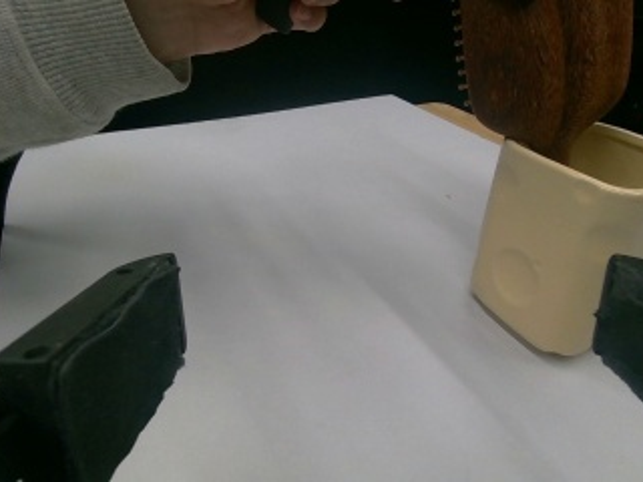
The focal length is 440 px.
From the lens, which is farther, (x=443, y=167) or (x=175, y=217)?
(x=443, y=167)

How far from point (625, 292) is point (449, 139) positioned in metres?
0.483

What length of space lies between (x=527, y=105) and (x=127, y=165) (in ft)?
1.274

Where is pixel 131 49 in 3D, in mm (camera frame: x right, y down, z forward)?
(-102, -103, 241)

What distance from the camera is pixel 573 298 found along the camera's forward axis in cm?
21.0

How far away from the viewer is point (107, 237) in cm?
34.9

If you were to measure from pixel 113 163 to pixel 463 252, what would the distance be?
357 millimetres

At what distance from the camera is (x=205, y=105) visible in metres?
0.776

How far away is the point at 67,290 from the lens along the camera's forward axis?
0.980ft

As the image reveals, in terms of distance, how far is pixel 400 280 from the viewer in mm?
303

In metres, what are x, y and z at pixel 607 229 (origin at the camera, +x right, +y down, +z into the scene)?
(0.129, -0.005, 0.188)

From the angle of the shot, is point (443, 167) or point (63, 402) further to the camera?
point (443, 167)

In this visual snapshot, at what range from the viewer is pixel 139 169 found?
44.9 centimetres

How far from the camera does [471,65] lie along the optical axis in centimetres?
22.5

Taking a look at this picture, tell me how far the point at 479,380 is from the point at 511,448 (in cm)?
4.0

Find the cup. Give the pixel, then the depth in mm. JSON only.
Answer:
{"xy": [579, 242], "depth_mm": 196}

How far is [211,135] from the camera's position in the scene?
52.4cm

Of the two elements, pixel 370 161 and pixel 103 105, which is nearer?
pixel 103 105
